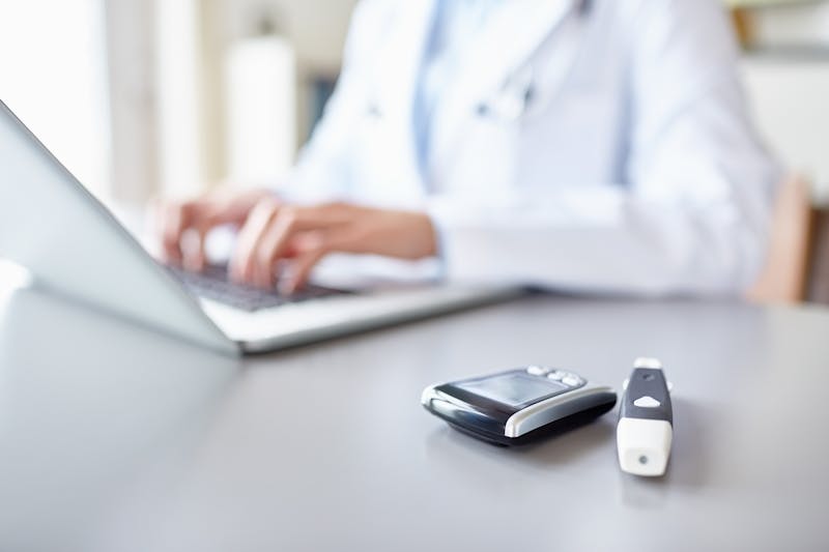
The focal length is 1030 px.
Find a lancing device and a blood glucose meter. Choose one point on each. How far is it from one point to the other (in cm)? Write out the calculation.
Lancing device: at (645, 420), depth ≈ 44.6 cm
Blood glucose meter: at (518, 403), depth ≈ 46.3 cm
Difference across the image ≈ 5.3 cm
Depth difference = 46.3 - 44.6 = 1.7 cm
Total distance = √(difference across the image² + depth difference²) = √(5.3² + 1.7²) = 5.6 cm
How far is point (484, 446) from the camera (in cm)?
46.1
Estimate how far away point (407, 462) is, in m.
0.449
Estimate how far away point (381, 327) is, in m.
0.660
